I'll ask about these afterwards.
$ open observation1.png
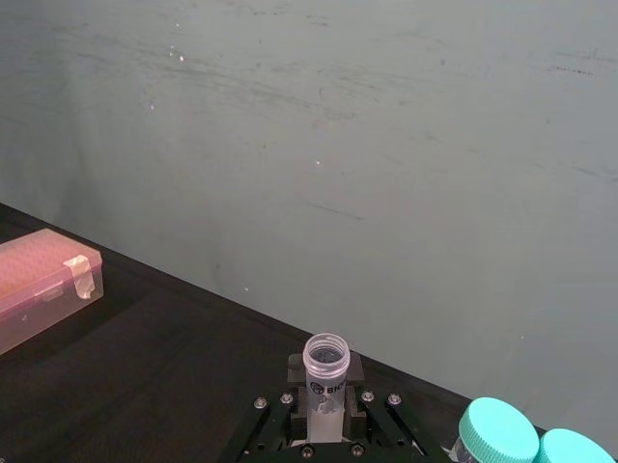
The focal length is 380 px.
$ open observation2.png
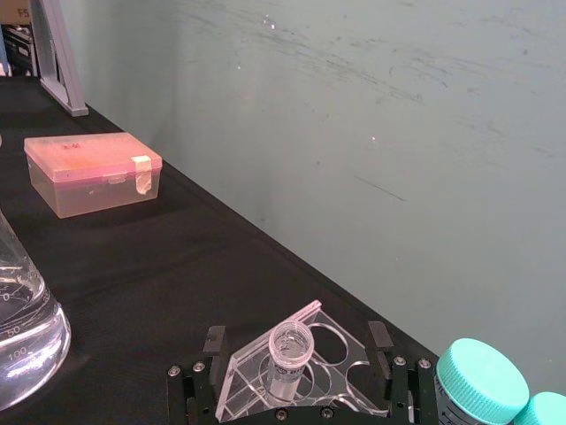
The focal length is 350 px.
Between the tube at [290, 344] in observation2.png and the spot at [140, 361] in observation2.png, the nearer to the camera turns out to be the tube at [290, 344] in observation2.png.
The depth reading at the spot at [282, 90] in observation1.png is 67.2 centimeters.
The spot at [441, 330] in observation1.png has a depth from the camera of 75.3 centimeters.
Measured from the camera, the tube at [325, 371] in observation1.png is 14.2 centimeters away.
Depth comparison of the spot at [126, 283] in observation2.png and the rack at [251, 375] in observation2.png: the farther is the spot at [126, 283] in observation2.png.
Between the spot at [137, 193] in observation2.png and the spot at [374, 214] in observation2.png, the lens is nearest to the spot at [137, 193] in observation2.png.
